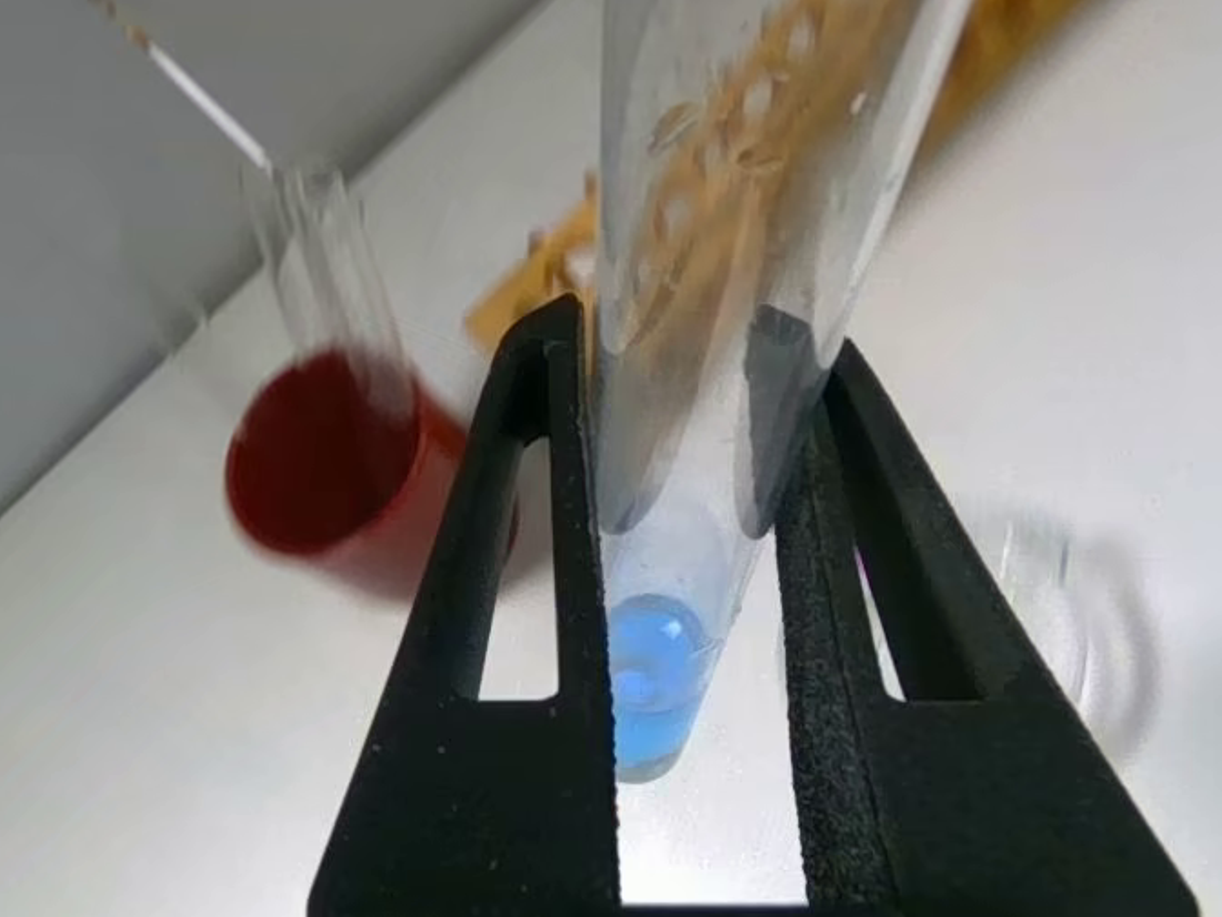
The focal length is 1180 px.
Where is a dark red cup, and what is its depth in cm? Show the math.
Location: (342, 464)
Edges: (306, 562), (381, 364)
Size in pixels = √((381 − 306)² + (562 − 364)²) = 212 px
Actual size ≈ 7.5 cm
Depth = focal length × actual size ÷ size in pixels = 1180 × 7.5 ÷ 212 = 41.7 cm
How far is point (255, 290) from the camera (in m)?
0.58
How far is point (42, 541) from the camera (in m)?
0.56
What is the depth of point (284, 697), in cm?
47.5
